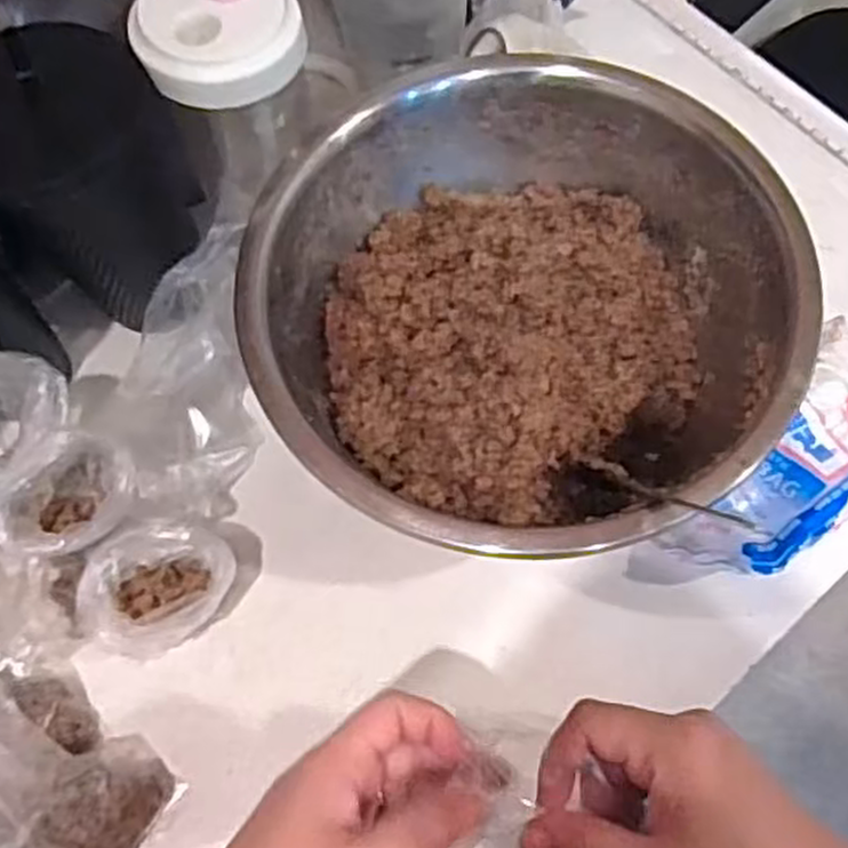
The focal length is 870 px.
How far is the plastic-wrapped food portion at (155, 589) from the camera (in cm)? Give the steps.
Opposite edges: (77, 584), (232, 584)
Physical size ≈ 7.9 cm
Size in the image = 232 - 77 = 155 px
Depth = focal length × physical size / size in the image = 870 × 7.9 / 155 = 44.3 cm
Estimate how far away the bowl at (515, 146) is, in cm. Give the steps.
Opposite edges: (235, 304), (824, 304)
Physical size ≈ 32.9 cm
Size in the image = 824 - 235 = 589 px
Depth = focal length × physical size / size in the image = 870 × 32.9 / 589 = 48.6 cm
